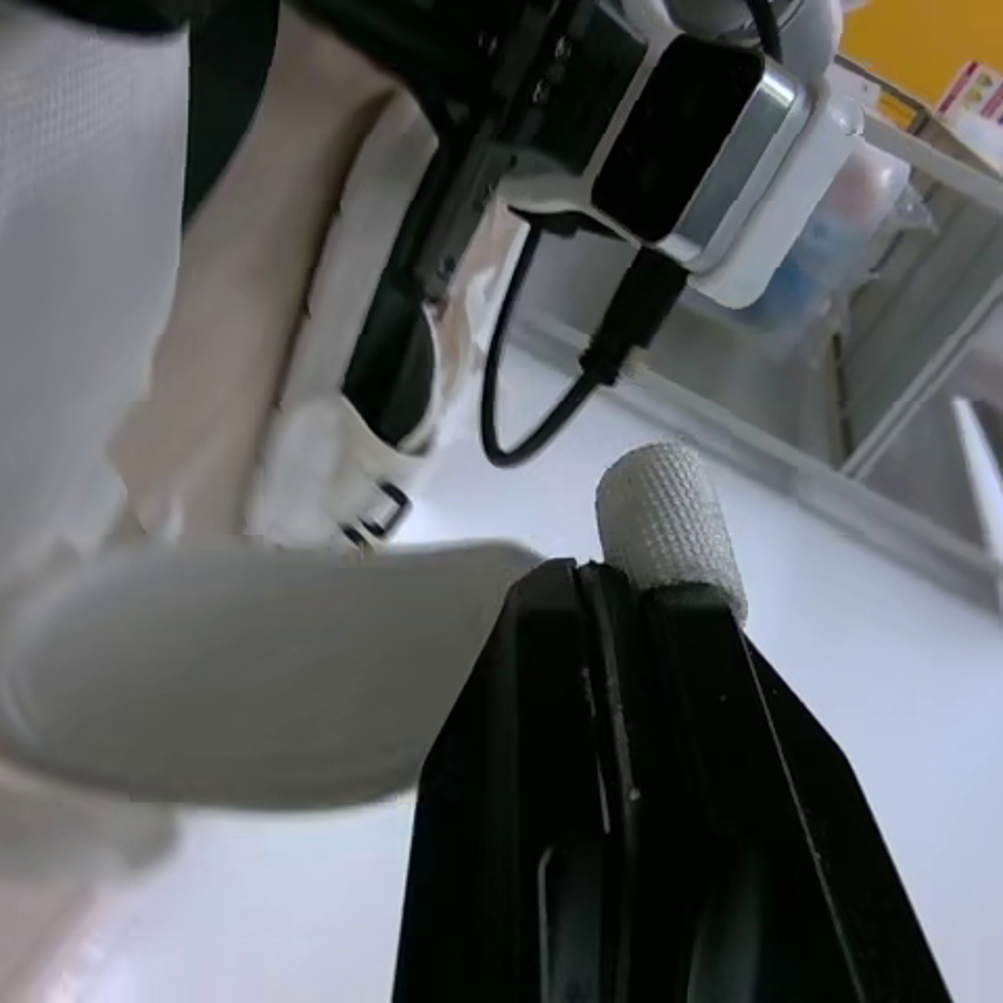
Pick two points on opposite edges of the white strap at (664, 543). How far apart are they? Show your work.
Real span ≈ 1.4 cm
Edges: (605, 560), (726, 527)
Apparent span = √((726 − 605)² + (560 − 527)²) = 125 px
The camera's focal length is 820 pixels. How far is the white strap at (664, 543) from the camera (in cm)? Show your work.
Depth = focal length × real span / apparent span = 820 × 1.4 / 125 = 9.2 cm
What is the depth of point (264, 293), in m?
0.29
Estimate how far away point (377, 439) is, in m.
0.35
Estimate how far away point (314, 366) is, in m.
0.33
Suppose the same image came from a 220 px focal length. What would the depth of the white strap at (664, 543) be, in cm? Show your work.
Depth = focal length × real span / apparent span = 220 × 1.4 / 125 = 2.5 cm
